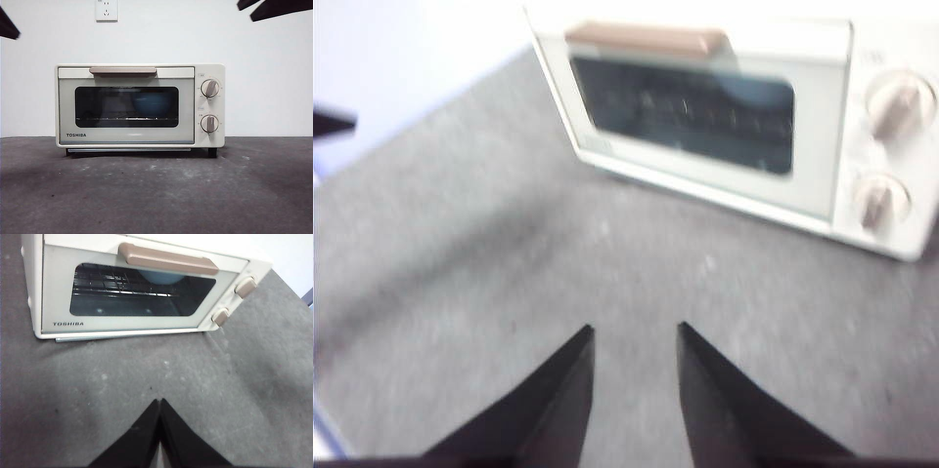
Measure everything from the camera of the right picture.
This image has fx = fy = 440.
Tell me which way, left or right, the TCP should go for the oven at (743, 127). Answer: Right
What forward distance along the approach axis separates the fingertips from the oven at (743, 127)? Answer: About 248 millimetres
